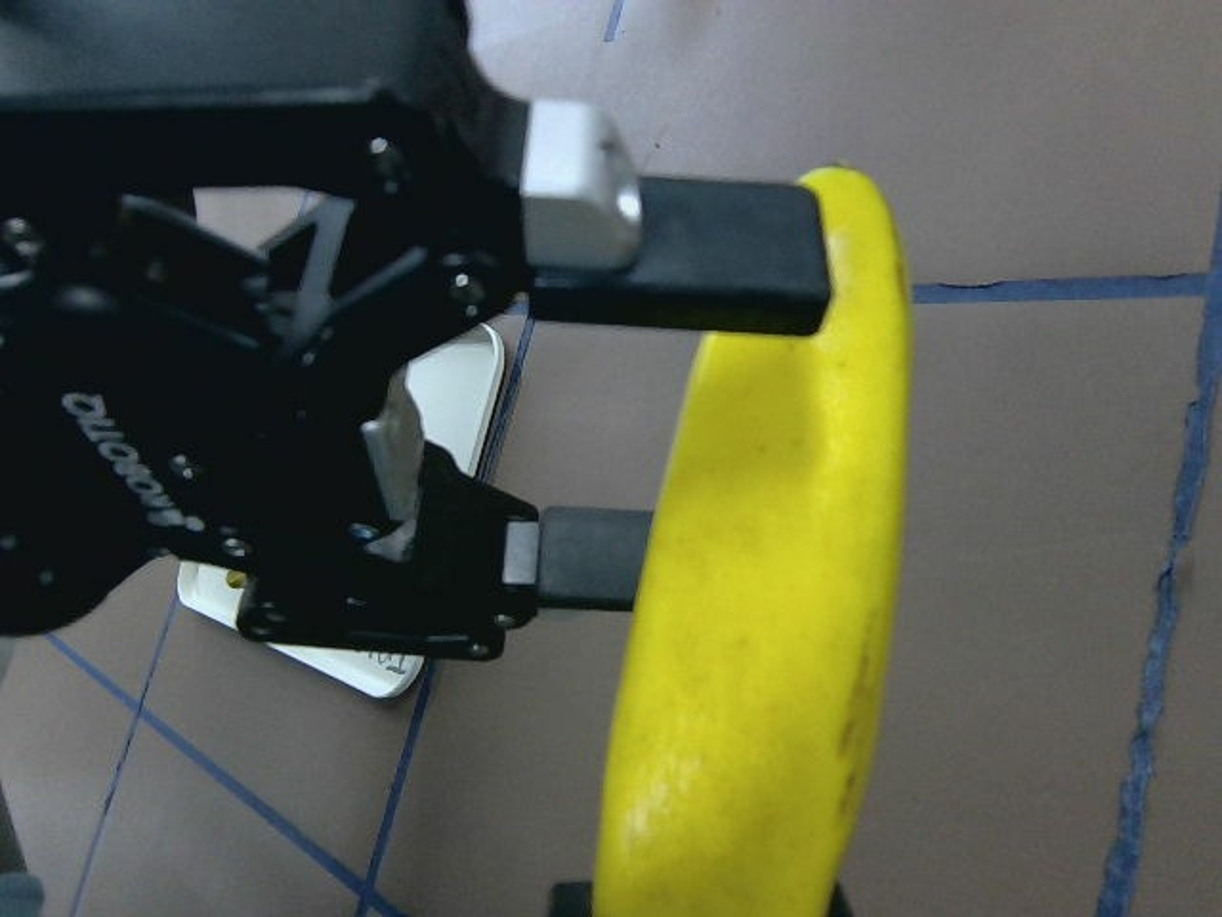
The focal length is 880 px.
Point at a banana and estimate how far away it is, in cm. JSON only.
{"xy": [745, 730], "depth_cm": 11.8}
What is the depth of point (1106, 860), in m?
0.312
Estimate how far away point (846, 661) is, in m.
0.119
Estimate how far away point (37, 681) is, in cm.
101.1
